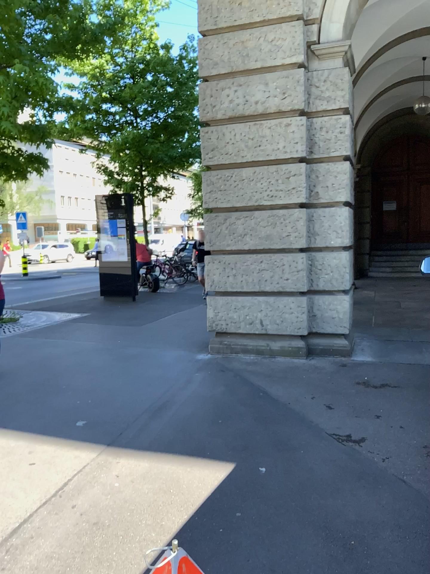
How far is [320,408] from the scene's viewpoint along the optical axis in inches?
160

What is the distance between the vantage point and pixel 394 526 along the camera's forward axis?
7.89 ft

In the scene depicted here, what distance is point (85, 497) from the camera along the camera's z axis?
267 centimetres

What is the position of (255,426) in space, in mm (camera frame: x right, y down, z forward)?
(303, 1082, 3695)

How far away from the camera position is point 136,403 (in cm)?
421

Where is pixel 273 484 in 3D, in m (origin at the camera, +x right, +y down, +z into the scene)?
(0.34, 1.17, 2.82)

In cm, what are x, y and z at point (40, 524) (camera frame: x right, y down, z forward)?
(-88, 119, 240)

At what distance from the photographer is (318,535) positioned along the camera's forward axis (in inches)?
91.7

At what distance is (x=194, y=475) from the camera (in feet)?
9.58

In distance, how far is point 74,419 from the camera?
12.7 feet

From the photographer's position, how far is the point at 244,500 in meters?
2.65

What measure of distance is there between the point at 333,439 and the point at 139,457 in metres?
1.38

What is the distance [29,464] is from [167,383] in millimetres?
1837

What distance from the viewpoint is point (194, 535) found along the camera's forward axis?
7.66 ft

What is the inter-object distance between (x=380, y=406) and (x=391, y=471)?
3.73ft
